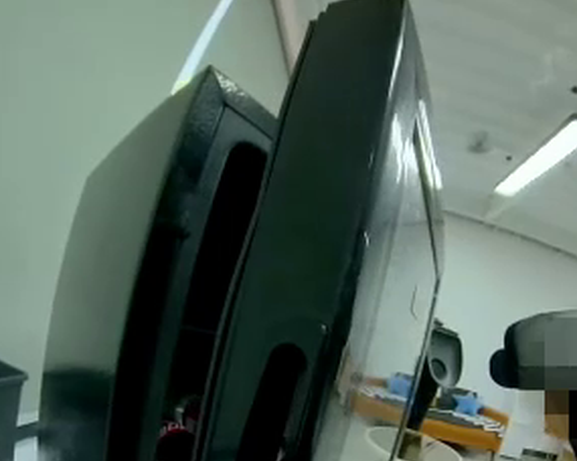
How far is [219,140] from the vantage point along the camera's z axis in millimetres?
205

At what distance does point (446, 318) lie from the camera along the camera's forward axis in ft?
10.655

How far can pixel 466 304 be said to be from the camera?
10.736 feet

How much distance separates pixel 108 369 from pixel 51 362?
0.788ft

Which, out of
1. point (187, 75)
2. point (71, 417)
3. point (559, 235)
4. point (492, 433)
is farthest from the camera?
point (559, 235)

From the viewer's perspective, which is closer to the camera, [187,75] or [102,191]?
[102,191]

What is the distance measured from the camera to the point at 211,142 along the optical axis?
201 mm

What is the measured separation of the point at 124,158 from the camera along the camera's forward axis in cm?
27.2

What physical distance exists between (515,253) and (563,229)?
768 mm

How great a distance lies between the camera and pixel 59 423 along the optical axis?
0.220 metres

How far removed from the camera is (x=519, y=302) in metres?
3.198

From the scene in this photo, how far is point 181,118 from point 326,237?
140mm

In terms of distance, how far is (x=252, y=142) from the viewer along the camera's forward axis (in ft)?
0.741

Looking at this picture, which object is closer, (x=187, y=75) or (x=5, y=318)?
(x=5, y=318)

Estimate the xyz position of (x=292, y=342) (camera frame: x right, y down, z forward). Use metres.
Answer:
(0.001, 0.036, 0.095)

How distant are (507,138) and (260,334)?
3.176 m

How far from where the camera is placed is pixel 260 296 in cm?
10.4

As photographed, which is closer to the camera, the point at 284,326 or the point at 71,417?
the point at 284,326

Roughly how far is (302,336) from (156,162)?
0.156 meters

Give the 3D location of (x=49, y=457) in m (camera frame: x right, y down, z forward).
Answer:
(-0.290, 0.241, 0.235)

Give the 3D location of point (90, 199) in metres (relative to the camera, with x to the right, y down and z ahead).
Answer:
(-0.236, -0.050, 0.347)

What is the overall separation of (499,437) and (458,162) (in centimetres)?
286.4

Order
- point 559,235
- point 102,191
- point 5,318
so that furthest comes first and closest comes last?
point 559,235 → point 5,318 → point 102,191
